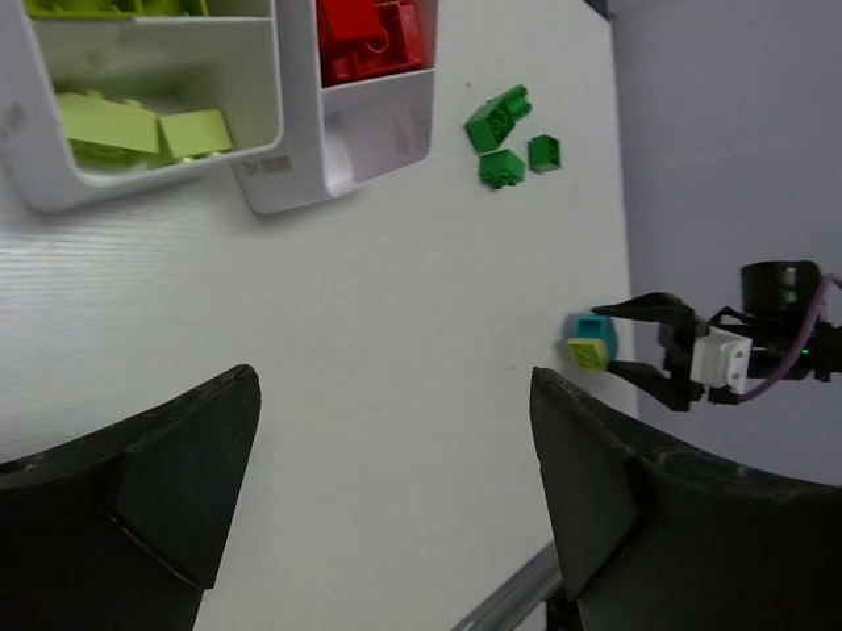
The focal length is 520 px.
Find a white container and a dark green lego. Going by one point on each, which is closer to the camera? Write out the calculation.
White container: pixel (176, 65), depth ≈ 22.7 cm
Dark green lego: pixel (501, 167), depth ≈ 47.1 cm
Depths: 22.7 < 47.1
Closer: white container
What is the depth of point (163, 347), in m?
0.269
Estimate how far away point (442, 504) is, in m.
0.437
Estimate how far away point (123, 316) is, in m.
0.254
